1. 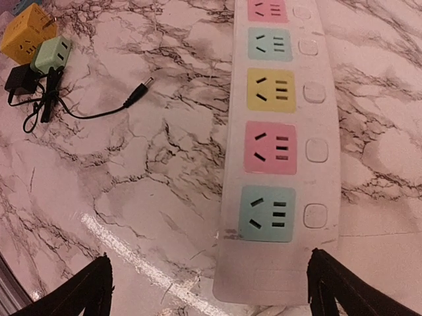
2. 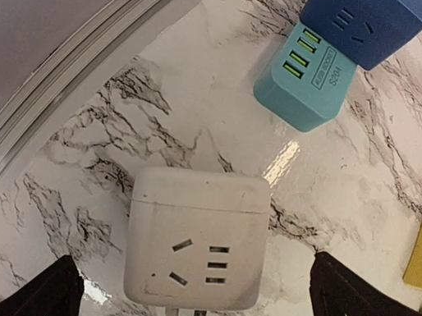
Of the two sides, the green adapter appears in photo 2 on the right.
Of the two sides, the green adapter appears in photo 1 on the left.
